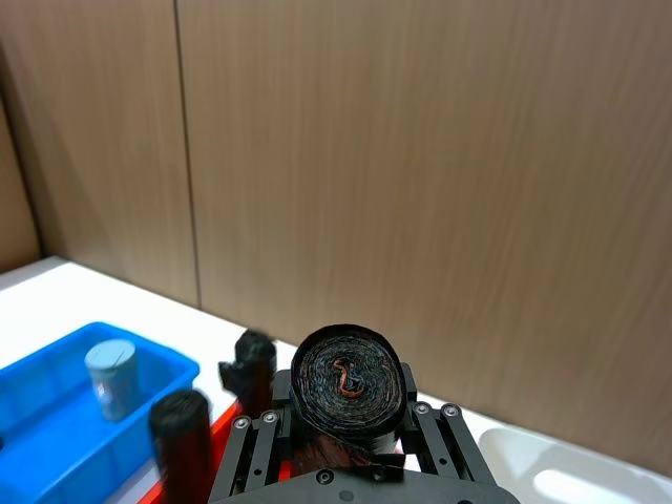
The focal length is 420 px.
distance camera to the surface at (28, 23): 61.9 cm
depth order the surface at (249, 427) vs the surface at (43, 150) - farther: the surface at (43, 150)
farther from viewpoint the surface at (211, 256) vs the surface at (529, 167): the surface at (211, 256)
